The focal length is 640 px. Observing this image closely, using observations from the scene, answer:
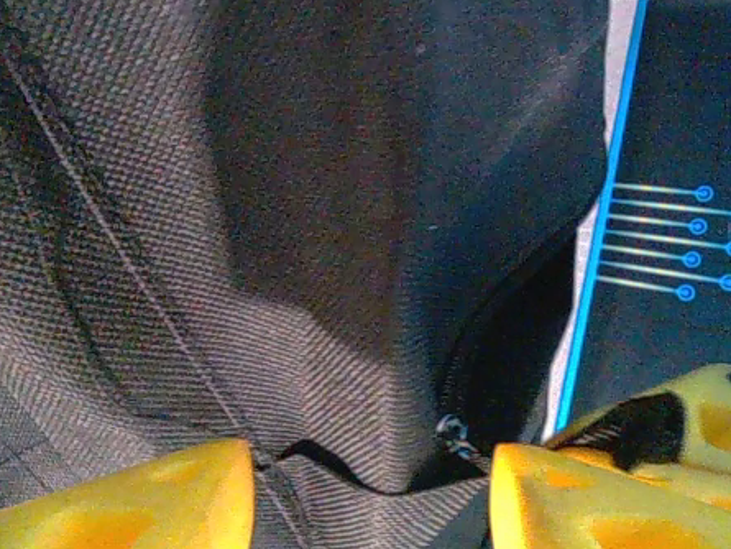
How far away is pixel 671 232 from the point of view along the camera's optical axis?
2.319 ft

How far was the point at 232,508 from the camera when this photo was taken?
3.29 inches

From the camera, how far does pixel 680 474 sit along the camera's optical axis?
3.87 inches

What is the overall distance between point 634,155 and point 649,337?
0.211 metres

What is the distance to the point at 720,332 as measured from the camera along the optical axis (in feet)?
2.200

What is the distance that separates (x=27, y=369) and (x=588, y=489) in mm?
78

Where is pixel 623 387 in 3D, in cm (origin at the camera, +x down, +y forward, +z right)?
(12.5, 71.7, 28.7)

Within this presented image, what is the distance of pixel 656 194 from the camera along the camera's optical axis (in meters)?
0.720

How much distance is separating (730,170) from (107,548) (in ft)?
2.476

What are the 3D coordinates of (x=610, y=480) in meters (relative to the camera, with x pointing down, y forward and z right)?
(0.025, 0.078, 0.029)

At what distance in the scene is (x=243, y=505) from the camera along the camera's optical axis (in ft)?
0.295

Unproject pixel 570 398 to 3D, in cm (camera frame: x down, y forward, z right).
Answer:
(14.3, 74.6, 23.7)

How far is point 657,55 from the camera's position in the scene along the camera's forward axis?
73.6 cm

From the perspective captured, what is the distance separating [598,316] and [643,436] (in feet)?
2.212

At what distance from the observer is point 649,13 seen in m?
0.746

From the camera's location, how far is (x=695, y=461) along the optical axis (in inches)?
3.97

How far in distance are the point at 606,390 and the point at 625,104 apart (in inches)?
13.21

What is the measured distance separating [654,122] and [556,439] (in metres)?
0.722
